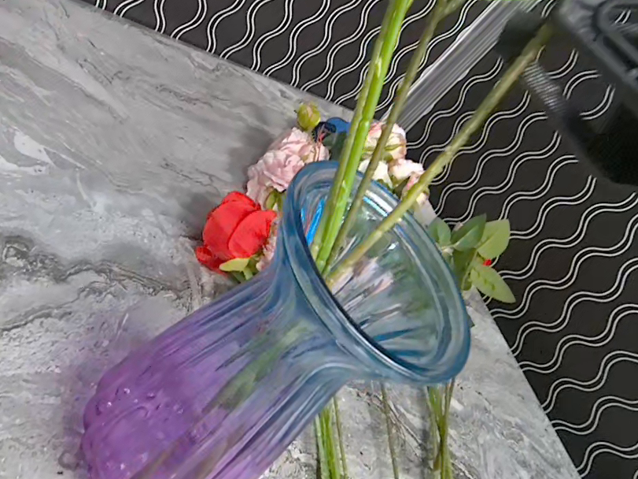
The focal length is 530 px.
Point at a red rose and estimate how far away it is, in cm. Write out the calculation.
Location: (240, 224)
Opposite edges: (212, 270), (253, 201)
Size in the image = sqrt((253 - 212)^2 + (270 - 201)^2) = 80 px
Physical size: about 7.0 cm
Depth = focal length * physical size / size in the image = 530 * 7.0 / 80 = 46.4 cm
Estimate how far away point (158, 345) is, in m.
0.28
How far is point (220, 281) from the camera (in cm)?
47.9
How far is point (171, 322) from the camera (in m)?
0.42
